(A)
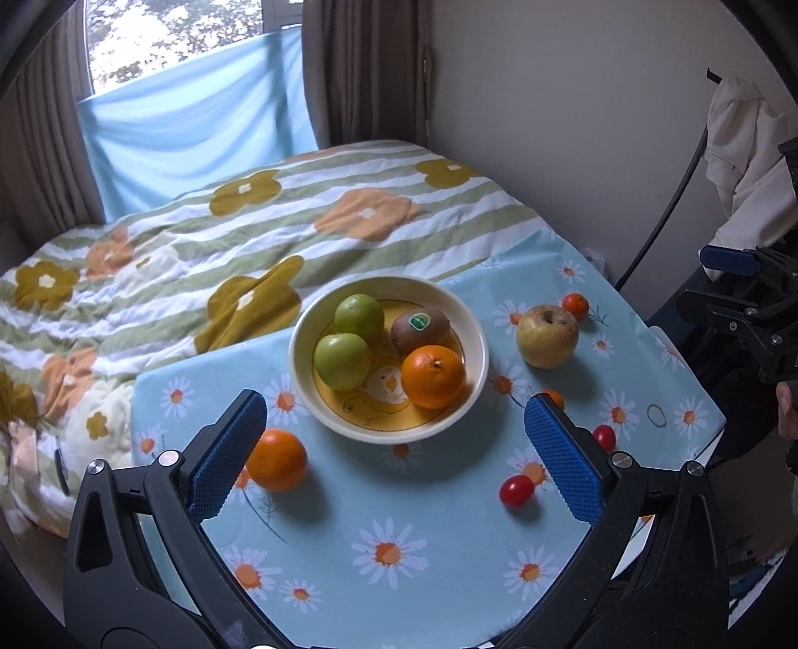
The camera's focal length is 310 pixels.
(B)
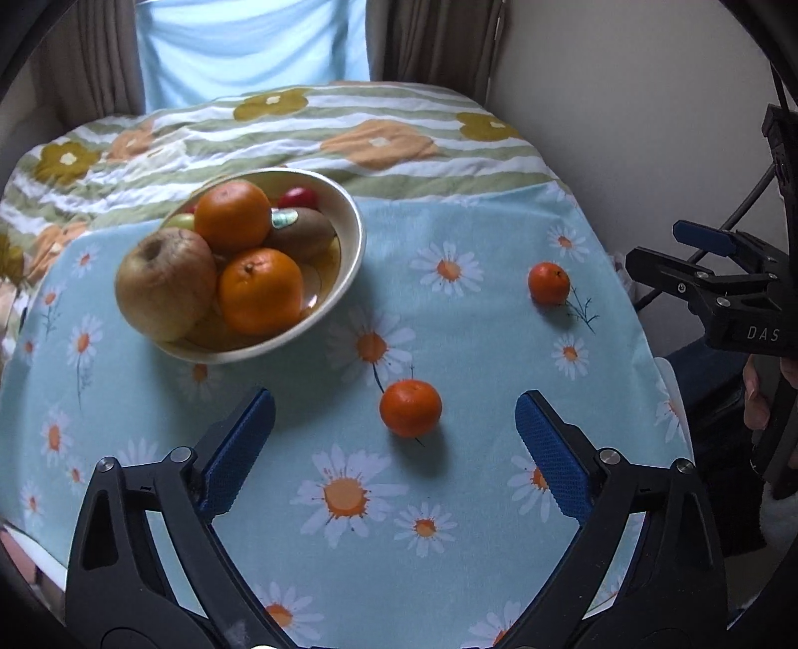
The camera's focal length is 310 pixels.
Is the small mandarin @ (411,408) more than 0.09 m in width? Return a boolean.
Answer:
false
